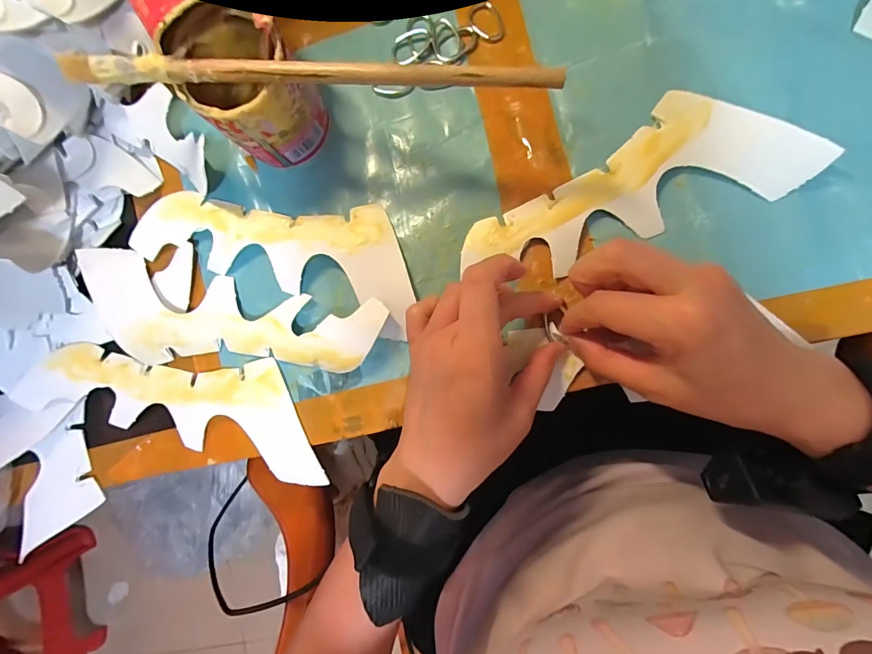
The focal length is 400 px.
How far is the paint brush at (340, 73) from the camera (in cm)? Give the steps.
Edges: (59, 67), (565, 74)
Real span parallel to the image plane ~ 25.0 cm
Apparent span = sqrt((565 - 59)**2 + (74 - 67)**2) = 506 px
Depth = focal length * real span / apparent span = 400 * 25.0 / 506 = 19.8 cm
